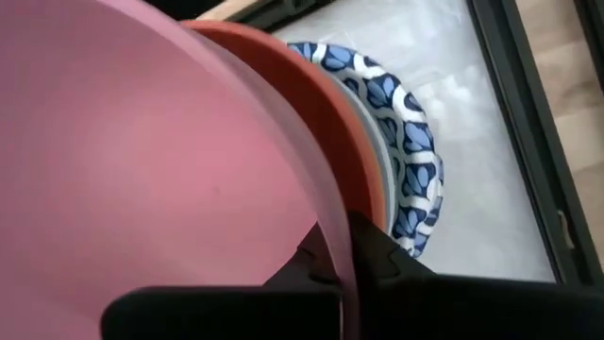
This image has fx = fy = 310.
<question>Which lies at a shorter distance from the camera: point [164, 198] or point [464, 170]?</question>
<answer>point [164, 198]</answer>
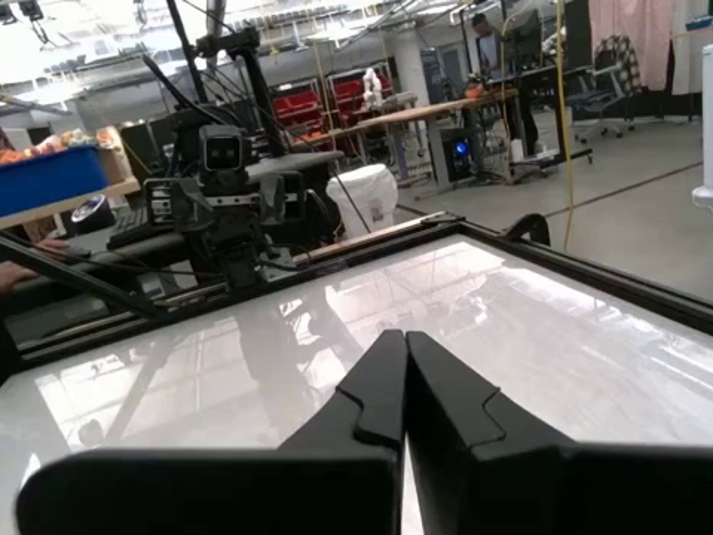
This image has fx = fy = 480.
<question>Which lies at a shorter distance from the camera: point [228, 327] or point [535, 387]?</question>
<answer>point [535, 387]</answer>
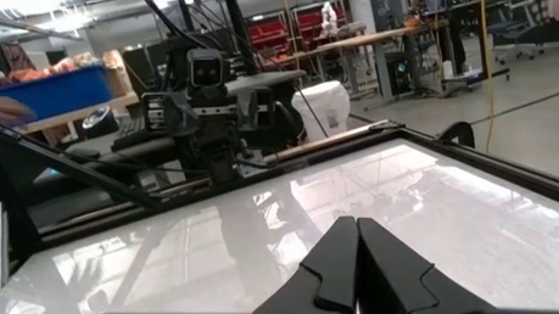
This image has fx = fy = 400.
<question>Which lies at a shorter distance from the camera: point [79, 85] or point [194, 107]?</question>
<answer>point [194, 107]</answer>
